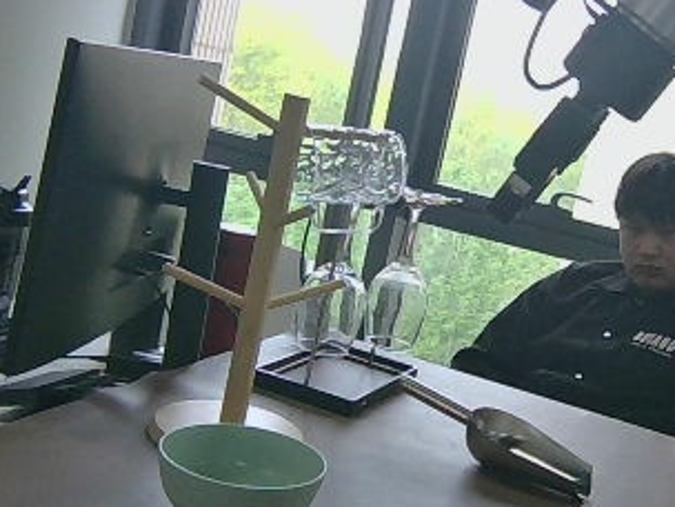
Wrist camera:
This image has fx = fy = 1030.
Q: Let me know the depth of pixel x=456, y=3. I need it in centimetres. Round it.
A: 285
Q: Depth of pixel x=63, y=474 from the viewer? I need it in centimetres. Round it.
A: 89
Q: Tell me the distance between pixel x=522, y=341 and pixel x=118, y=301. I need it in centimetres. Round it.
A: 108
Q: So how far away from us is pixel x=118, y=301 in this picture? I need it in centimetres. Round it.
A: 123
Q: What's the camera depth reading for pixel x=640, y=176? I need it in centimetres. Round it.
A: 197
Q: From the camera's point of view, which is nearer: pixel x=522, y=341 or pixel x=49, y=274?
A: pixel x=49, y=274
Q: Judge whether pixel x=107, y=468 lies more than 50 cm away from the camera. (Y/N)
A: Y
Q: Measure pixel x=63, y=474 to pixel x=49, y=274, straight line. I need it in centimetres. Round it.
A: 22
